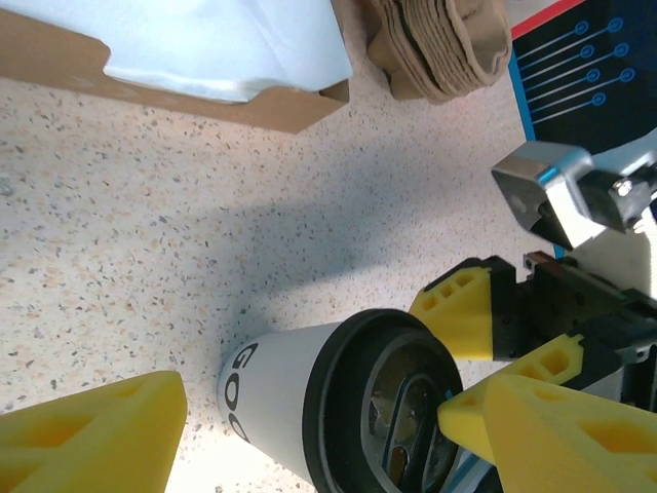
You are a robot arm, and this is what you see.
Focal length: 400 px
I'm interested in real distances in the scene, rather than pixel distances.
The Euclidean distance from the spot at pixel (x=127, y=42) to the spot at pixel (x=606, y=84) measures 656mm.
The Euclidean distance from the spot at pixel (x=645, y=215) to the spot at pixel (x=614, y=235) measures 25mm.
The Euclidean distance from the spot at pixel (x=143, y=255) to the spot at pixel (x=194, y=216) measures 39mm.
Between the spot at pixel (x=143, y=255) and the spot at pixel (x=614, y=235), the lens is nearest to the spot at pixel (x=614, y=235).
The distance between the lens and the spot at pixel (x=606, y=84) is 586mm.
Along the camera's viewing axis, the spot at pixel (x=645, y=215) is 155mm out.
